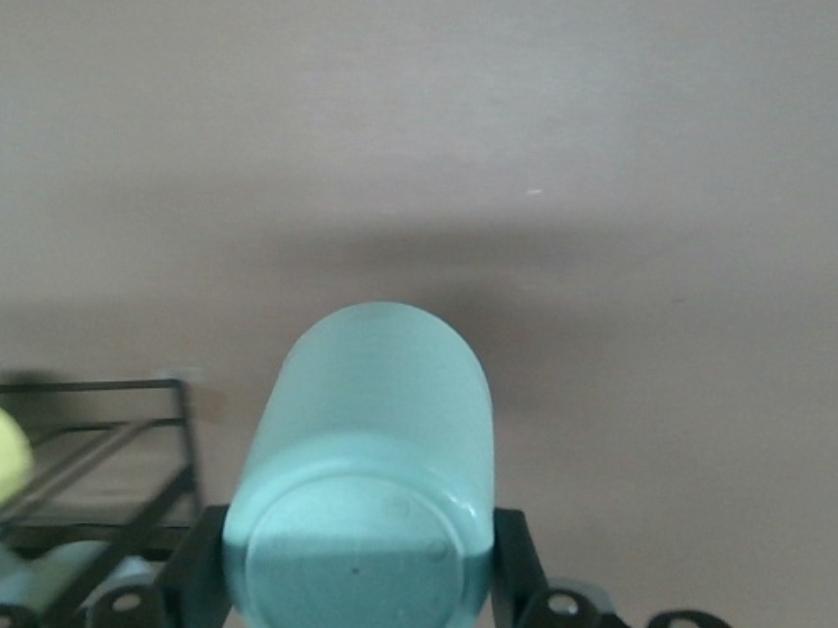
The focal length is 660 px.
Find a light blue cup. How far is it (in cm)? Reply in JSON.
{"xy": [360, 524], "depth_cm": 13.1}
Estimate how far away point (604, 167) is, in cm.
38.6
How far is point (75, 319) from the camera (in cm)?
43.7
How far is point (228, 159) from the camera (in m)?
0.41
